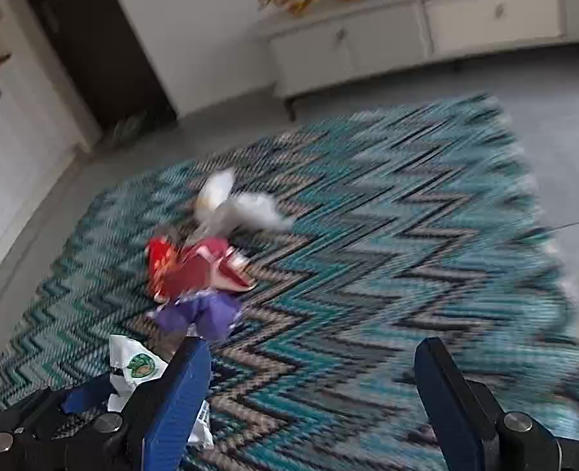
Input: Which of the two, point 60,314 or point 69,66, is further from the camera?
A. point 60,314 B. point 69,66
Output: B
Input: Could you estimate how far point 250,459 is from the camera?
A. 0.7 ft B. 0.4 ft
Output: A
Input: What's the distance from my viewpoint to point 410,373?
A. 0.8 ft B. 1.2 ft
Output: A
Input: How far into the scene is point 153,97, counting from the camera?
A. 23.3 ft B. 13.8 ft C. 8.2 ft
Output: C
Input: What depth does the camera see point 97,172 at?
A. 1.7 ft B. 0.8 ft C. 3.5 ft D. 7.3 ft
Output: D
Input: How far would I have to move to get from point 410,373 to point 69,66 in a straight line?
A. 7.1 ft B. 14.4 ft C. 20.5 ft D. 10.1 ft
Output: D
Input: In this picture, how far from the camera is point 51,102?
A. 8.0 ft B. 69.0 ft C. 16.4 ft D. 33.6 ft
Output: A
